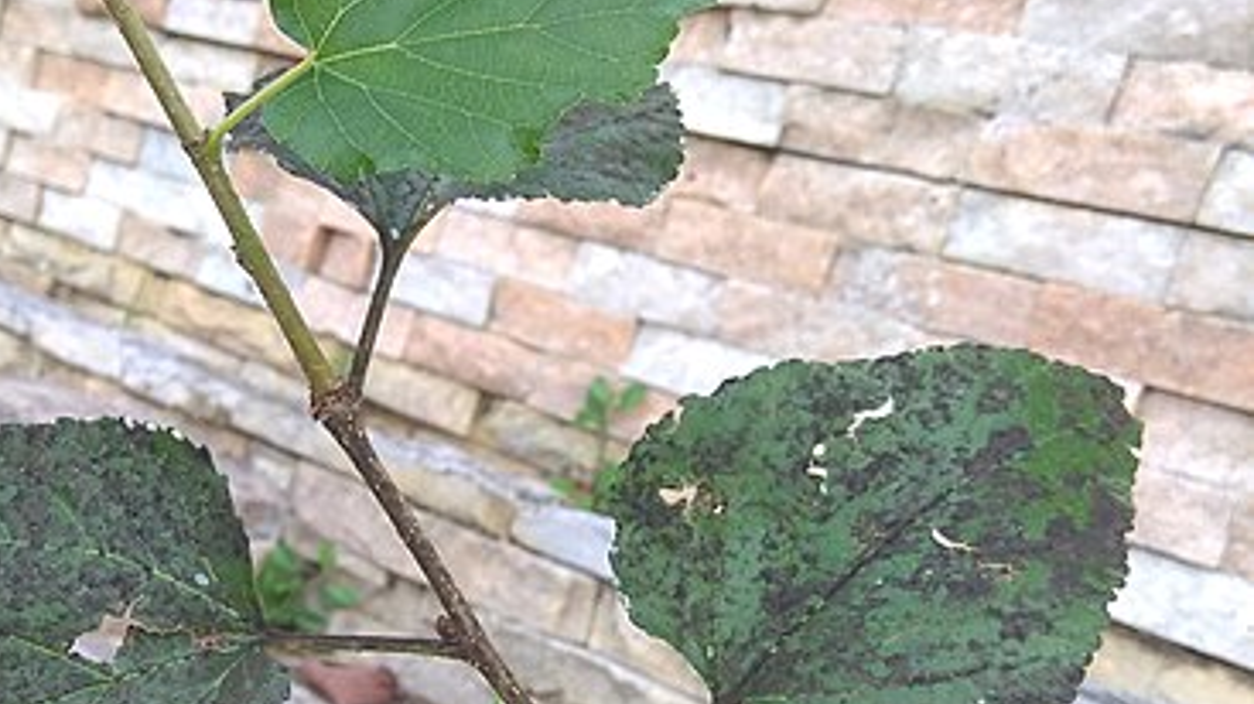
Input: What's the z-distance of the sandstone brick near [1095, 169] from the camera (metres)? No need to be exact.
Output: approx. 1.9 m
